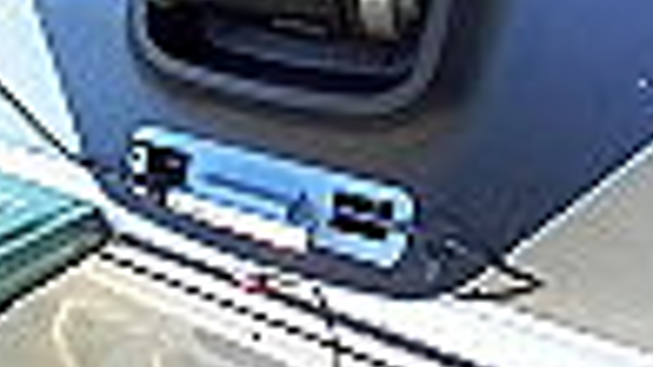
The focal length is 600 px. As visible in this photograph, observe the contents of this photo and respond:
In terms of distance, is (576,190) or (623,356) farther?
(623,356)

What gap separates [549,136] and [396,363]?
0.47 meters

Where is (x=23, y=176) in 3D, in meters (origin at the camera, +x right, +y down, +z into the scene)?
(-0.500, -0.011, 0.932)

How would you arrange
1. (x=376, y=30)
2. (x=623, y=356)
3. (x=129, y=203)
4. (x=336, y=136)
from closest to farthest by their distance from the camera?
1. (x=376, y=30)
2. (x=336, y=136)
3. (x=129, y=203)
4. (x=623, y=356)

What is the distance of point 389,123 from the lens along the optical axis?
1.256ft

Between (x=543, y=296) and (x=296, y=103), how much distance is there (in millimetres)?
435

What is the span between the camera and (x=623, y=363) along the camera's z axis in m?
0.67

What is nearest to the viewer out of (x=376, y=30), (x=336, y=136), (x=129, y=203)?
(x=376, y=30)

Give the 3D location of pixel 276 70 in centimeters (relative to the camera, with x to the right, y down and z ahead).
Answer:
(-3.5, -7.8, 41.2)

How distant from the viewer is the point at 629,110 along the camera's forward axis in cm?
34.9

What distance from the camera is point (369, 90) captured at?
375 mm

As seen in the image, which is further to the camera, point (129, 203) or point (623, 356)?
point (623, 356)

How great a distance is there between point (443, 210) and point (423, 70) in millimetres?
91

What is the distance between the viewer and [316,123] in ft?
1.32

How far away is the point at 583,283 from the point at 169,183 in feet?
1.49

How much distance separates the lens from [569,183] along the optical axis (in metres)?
0.36

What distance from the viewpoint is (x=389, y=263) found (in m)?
0.40

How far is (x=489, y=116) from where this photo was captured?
36.8cm

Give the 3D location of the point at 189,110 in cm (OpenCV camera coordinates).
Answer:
(-10.3, -5.5, 44.1)

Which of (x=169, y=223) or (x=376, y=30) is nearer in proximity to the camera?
(x=376, y=30)

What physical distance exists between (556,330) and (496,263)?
347mm

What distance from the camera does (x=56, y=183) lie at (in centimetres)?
90.5

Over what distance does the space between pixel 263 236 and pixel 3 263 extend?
1.819 ft
